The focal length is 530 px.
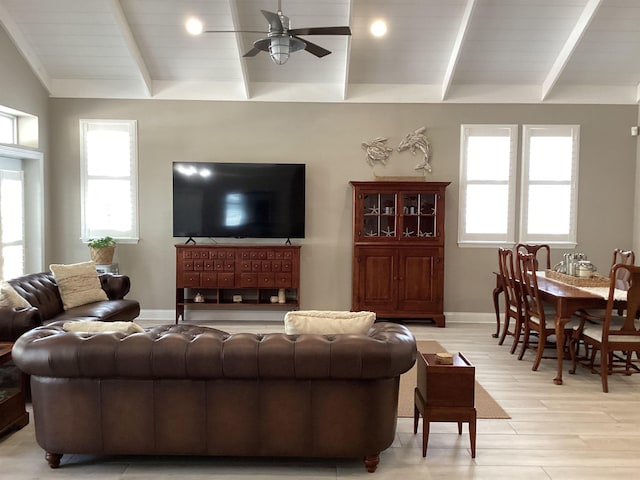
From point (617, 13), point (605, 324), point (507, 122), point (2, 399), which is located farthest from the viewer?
point (507, 122)

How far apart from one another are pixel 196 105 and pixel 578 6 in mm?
4767

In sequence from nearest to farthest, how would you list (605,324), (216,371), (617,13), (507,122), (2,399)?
(216,371), (2,399), (605,324), (617,13), (507,122)

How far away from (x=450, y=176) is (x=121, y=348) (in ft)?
17.7

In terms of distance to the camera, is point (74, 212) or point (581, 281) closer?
point (581, 281)

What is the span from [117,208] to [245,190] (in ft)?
5.94

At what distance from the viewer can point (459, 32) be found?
20.1 feet

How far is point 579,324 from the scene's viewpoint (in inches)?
193

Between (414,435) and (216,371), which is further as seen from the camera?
(414,435)

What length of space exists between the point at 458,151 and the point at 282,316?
332cm

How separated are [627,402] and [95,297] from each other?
519cm

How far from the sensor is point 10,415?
3555mm

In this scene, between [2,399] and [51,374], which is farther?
[2,399]

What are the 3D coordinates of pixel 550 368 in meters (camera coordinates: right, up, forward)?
(2.27, -1.27, 5.20)

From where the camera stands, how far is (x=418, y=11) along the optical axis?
5.91 meters

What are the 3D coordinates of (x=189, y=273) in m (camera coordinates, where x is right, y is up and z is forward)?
(-1.68, -0.43, 6.79)

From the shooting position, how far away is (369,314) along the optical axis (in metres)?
3.26

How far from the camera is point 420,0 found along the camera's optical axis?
5766 millimetres

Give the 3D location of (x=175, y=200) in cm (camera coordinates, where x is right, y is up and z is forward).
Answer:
(-190, 52, 692)

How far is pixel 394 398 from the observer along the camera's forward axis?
10.2 feet

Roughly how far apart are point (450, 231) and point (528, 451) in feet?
13.6

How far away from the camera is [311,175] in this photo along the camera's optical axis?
7.18 meters

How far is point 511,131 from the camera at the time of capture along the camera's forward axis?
7176 mm
